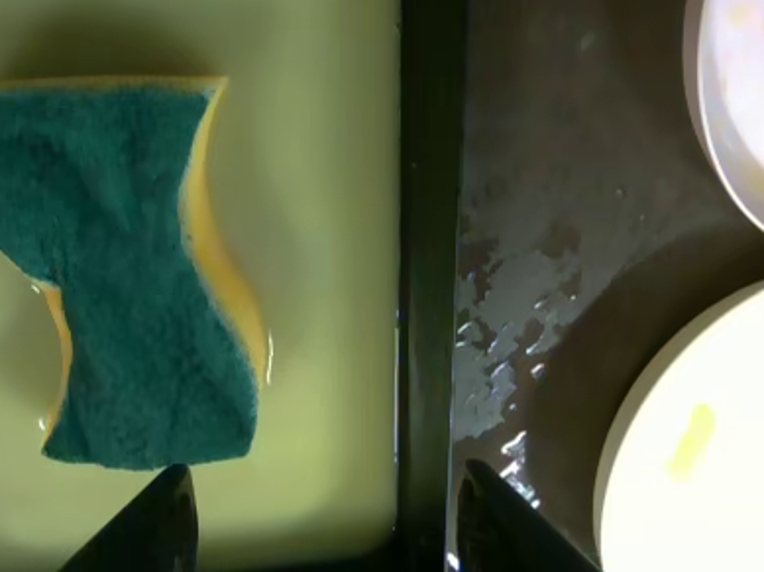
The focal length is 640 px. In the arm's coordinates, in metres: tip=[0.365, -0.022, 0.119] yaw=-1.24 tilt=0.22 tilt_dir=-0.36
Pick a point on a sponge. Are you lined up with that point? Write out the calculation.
Sponge: at (79, 150)
Spot straight below the gripper: (275, 267)
Gap right in the picture ≈ -0.052 m
Gap up in the picture ≈ 0.042 m
Picture right, in the arm's axes = (cos(yaw), sin(yaw)) = (cos(-1.24), sin(-1.24)) = (0.325, -0.946)
Picture up, in the arm's axes = (-sin(yaw), cos(yaw)) = (0.946, 0.325)
Move = gap right * picture right + gap up * picture up = -0.052 * (0.325, -0.946) + 0.042 * (0.946, 0.325) = (0.023, 0.063) m
New position = tip + move = (0.365, -0.022) + (0.023, 0.063) = (0.388, 0.041) m
Distance to move = sqrt(0.023^2 + 0.063^2) = 0.067 m
Lined up (within 0.02 m)? 0.067 >= 0.02, so no
